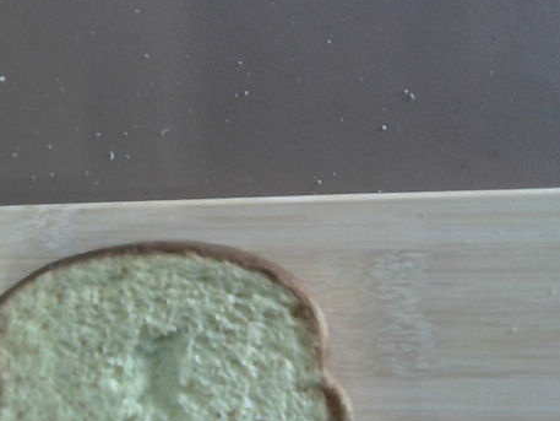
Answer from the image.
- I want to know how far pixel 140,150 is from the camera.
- 20.0 centimetres.
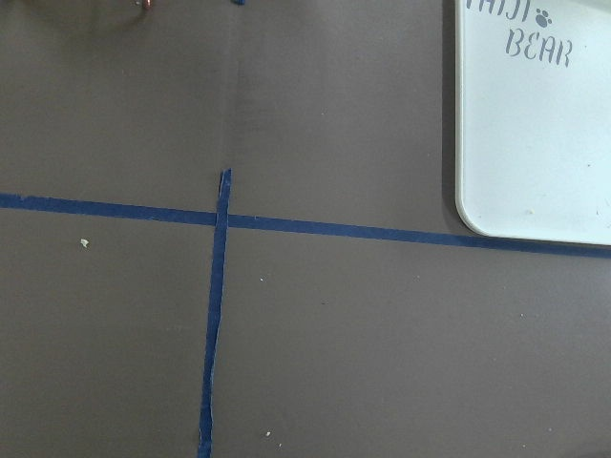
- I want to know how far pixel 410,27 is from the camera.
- 40.1 centimetres.
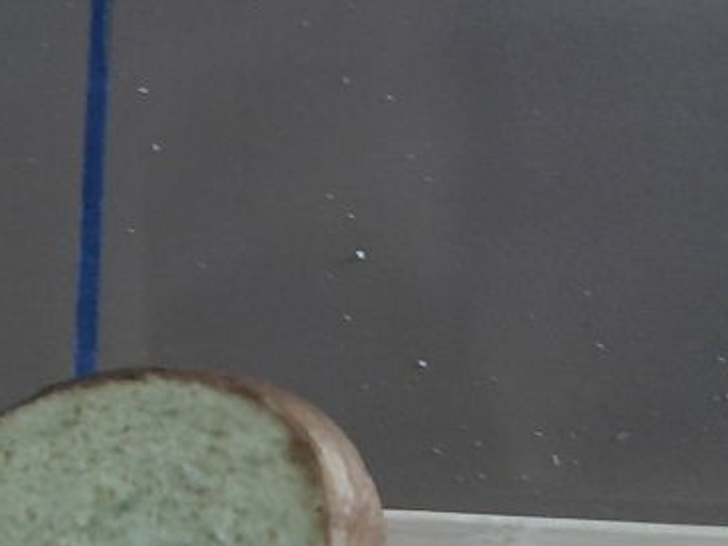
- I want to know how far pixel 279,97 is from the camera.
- 33.5 centimetres.
